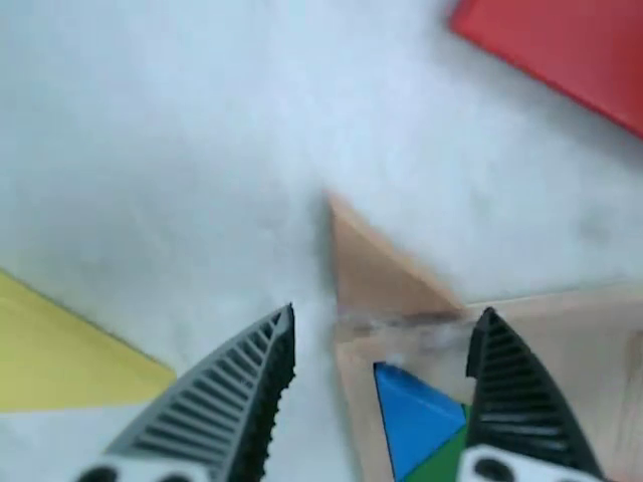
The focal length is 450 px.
Tell me the distance from the viewpoint to the tan wooden triangle seen at (377,276). (Unit: cm) Tell me briefly.
Answer:
Roughly 13 cm from the viewpoint.
I want to know how far the tan wooden triangle seen at (377,276) is from the surface at (322,339). (Unit: cm) Tell me briefly.
Answer:
About 3 cm.
I'd like the distance from the camera to the surface at (344,195). (Unit: cm) Tell me briefly.
Answer:
The surface at (344,195) sits about 12 cm away.
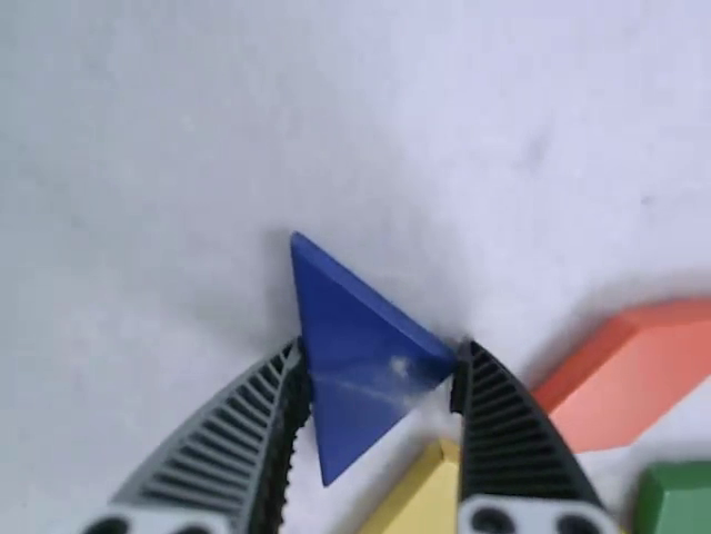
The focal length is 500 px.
Tell me the distance from the viewpoint to the small blue-purple triangle seen at (359,359). (Unit: cm) Tell me briefly.
Answer:
Roughly 11 cm from the viewpoint.
I want to know how far the small blue-purple triangle seen at (359,359) is from the surface at (519,484). (Unit: cm) Tell me briefly.
Answer:
About 4 cm.
I'd like the distance from the camera to the surface at (9,102). (Unit: cm) Tell me briefly.
Answer:
The surface at (9,102) sits about 10 cm away.
